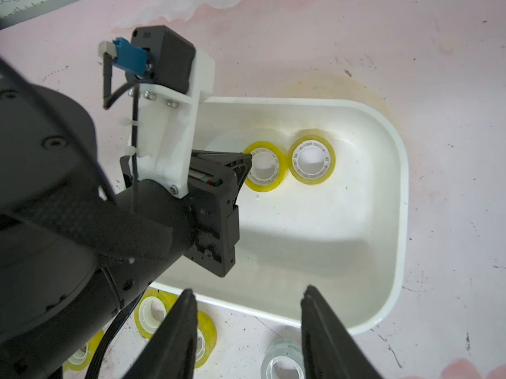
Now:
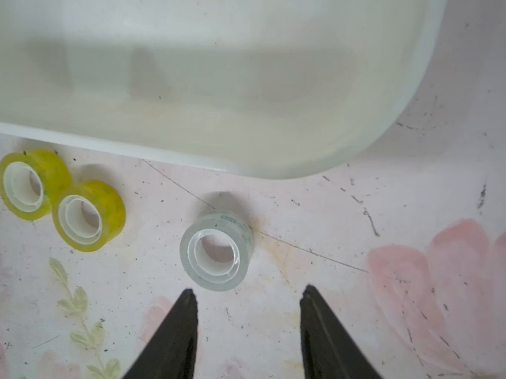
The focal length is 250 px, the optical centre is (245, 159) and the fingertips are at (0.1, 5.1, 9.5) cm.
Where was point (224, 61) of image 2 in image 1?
[289, 241]
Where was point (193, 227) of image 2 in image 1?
[270, 354]
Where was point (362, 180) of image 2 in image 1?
[384, 324]
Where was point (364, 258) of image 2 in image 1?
out of view
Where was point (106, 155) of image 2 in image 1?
[207, 298]
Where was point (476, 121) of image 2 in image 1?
[451, 288]
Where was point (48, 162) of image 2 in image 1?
[171, 297]
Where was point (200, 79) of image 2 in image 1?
[274, 250]
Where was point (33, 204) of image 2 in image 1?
[156, 327]
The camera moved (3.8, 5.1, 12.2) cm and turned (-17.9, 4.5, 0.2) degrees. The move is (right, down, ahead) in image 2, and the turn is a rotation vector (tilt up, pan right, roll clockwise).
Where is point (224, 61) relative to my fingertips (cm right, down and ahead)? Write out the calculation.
Same point in image 1: (289, 241)
Lens distortion: small, but non-square pixels can throw off triangulation
Estimated depth ≈ 15.5 cm
Right of the camera ≈ -1.3 cm
Down from the camera ≈ -5.7 cm
From the fingertips = (right, down, depth) - fingertips = (-1.3, -5.7, 15.5) - (0.1, 5.1, 9.5) = (-1.4, -10.8, 6.0) cm
Between the fingers? no
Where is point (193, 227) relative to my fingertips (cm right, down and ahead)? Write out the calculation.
Same point in image 1: (270, 354)
Lens distortion: small
Corrected for the turn = (270, 354) rotated by (17.9, -4.5, -0.2) degrees = (248, 250)
Shift in x = 248 - 193 = 55 px
Pixels from centre = 248 - 245 = 3 px
Depth = (focal length · move right - pixels from centre · move ahead) / shift = (250 · 3.8 - 3 · 12.2) / 55 = (950 - 36.6) / 55 = 913.4 / 55 = 16.6 cm
Right of the camera ≈ -3.5 cm
Down from the camera ≈ 4.2 cm
From the fingertips = (right, down, depth) - fingertips = (-3.5, 4.2, 16.6) - (0.1, 5.1, 9.5) = (-3.6, -0.9, 7.1) cm
Between the fingers? no
